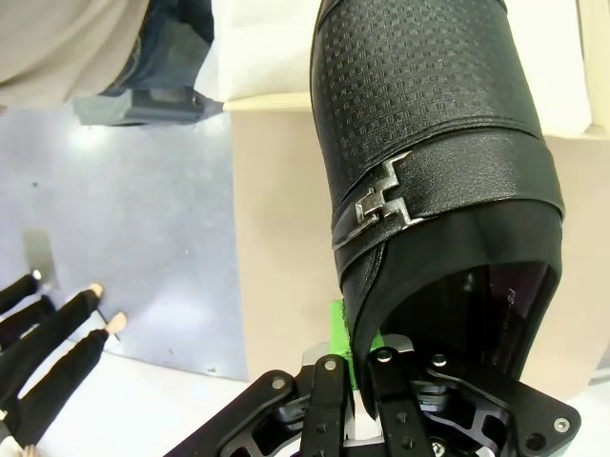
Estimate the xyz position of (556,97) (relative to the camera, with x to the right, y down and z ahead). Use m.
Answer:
(0.232, -0.141, 0.249)

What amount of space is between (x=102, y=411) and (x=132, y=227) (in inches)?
48.85

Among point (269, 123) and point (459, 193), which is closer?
point (459, 193)

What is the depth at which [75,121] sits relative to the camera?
1286 millimetres

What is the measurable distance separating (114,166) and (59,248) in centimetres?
65.5

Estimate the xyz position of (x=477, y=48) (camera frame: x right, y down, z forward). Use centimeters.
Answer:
(6.0, -7.1, 10.0)

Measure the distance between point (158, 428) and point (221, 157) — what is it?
1.495m

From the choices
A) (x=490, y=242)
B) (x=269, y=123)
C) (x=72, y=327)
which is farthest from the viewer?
(x=72, y=327)

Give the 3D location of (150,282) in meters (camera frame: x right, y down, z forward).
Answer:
(-0.780, 0.177, 1.531)

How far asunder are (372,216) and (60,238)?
6.468ft

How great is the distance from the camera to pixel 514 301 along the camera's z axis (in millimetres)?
127

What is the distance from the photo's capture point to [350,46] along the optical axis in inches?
4.50

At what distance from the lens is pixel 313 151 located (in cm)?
36.6

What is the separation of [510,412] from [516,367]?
6.3cm

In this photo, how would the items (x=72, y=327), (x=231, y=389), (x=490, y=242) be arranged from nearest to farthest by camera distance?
(x=490, y=242)
(x=72, y=327)
(x=231, y=389)

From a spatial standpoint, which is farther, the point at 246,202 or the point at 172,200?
the point at 172,200

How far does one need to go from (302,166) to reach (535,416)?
1.102 feet

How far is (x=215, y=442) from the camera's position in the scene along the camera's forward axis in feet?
0.284

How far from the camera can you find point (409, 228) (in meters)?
0.100

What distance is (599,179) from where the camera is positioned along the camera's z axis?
324mm

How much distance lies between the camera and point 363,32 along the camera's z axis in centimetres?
11.1

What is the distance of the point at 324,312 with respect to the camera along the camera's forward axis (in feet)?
1.421

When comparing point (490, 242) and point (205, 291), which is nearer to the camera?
point (490, 242)
